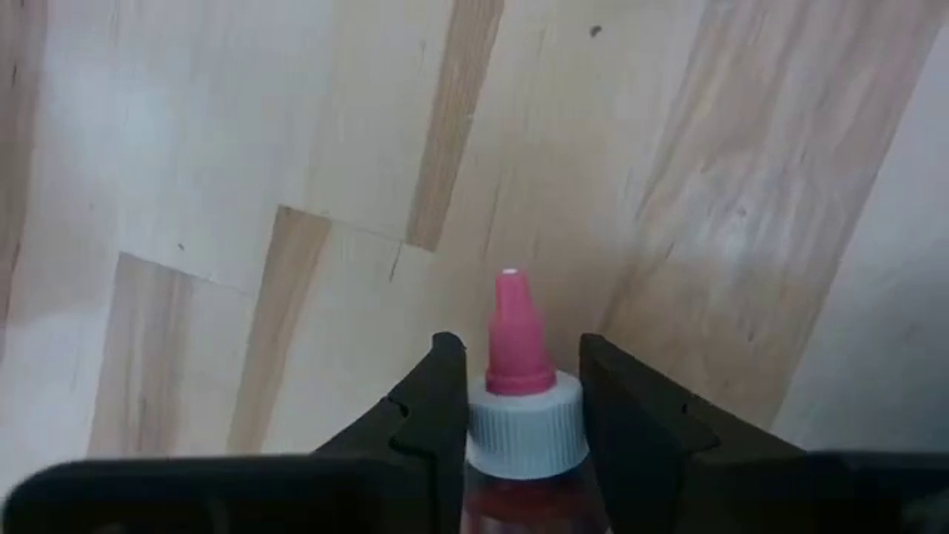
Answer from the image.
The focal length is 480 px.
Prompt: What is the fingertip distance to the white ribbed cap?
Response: Around 21 millimeters, I'd say.

